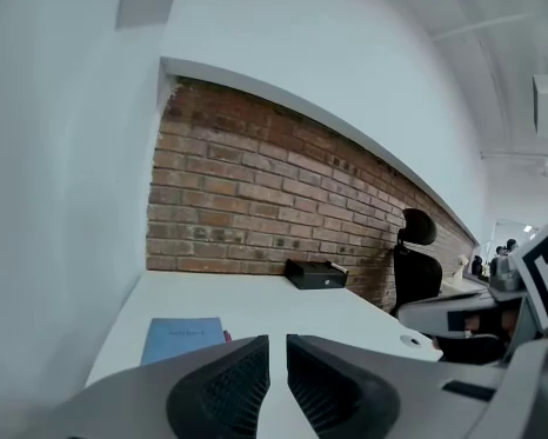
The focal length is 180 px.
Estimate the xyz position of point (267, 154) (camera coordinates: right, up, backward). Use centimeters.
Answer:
(-2.5, 25.4, -69.1)

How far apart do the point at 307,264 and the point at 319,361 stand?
0.71 m

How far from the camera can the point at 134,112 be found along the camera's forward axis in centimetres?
35.4

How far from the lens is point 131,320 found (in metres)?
0.28

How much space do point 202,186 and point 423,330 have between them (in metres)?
0.67

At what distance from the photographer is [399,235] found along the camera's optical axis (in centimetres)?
89.2

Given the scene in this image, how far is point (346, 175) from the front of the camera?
0.86 meters

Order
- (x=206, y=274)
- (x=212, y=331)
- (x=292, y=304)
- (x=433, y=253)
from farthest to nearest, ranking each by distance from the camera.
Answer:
(x=433, y=253) → (x=206, y=274) → (x=292, y=304) → (x=212, y=331)

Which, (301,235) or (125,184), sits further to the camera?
(301,235)

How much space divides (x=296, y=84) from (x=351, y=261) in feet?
2.85

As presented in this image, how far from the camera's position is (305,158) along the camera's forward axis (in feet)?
2.49

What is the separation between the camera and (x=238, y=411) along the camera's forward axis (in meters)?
0.05

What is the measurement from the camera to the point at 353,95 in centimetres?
64.1

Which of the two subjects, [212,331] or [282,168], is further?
[282,168]

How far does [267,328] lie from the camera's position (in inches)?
14.35

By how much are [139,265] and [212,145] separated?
18.84 inches

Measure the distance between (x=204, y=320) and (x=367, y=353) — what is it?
1.223 ft

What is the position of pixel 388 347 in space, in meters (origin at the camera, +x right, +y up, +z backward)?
(0.297, -0.315, -0.332)

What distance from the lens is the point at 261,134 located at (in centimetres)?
67.4

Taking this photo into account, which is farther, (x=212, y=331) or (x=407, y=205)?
(x=407, y=205)

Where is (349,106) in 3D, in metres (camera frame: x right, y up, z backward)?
(0.297, 0.460, -0.641)

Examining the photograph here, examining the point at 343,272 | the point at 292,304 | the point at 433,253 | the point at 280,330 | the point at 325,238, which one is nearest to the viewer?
the point at 280,330

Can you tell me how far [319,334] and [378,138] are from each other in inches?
32.55
